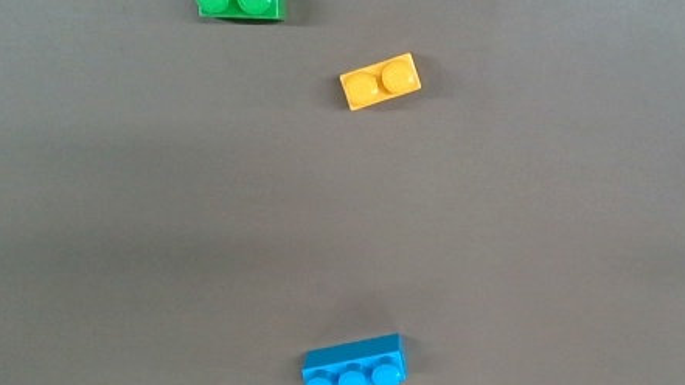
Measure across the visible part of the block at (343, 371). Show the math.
True size ≈ 9.6 cm
Edges: (304, 379), (406, 359)
Size in pixels = √((406 - 304)² + (379 - 359)²) = 104 px
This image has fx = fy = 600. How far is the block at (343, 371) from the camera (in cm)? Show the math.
Distance = focal length × true size / size in pixels = 600 × 9.6 / 104 = 55.4 cm
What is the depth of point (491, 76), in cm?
53.9
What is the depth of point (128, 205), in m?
0.55
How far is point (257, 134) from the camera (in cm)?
54.1
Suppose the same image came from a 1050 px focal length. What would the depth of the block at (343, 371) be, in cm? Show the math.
Distance = focal length × true size / size in pixels = 1050 × 9.6 / 104 = 96.9 cm
